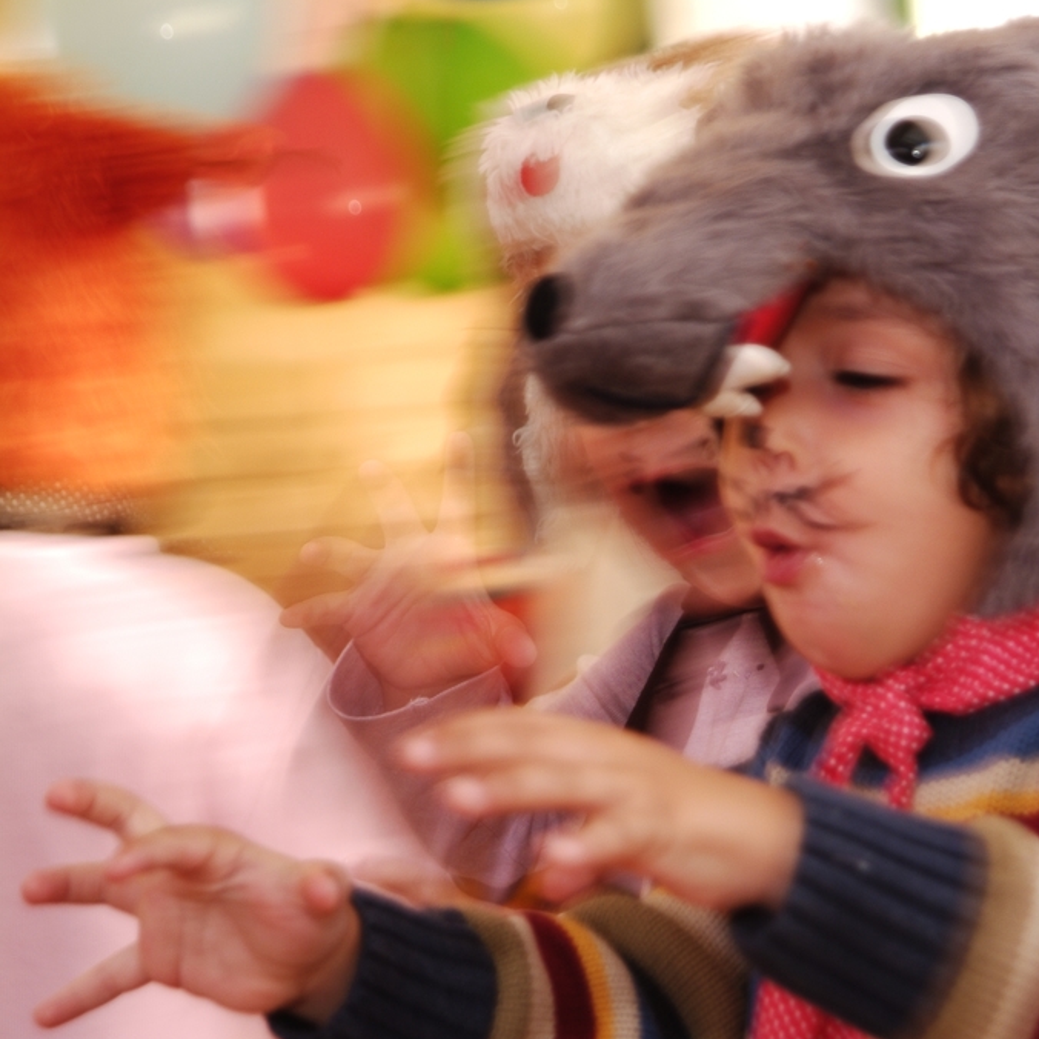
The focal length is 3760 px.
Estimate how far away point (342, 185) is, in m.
1.58
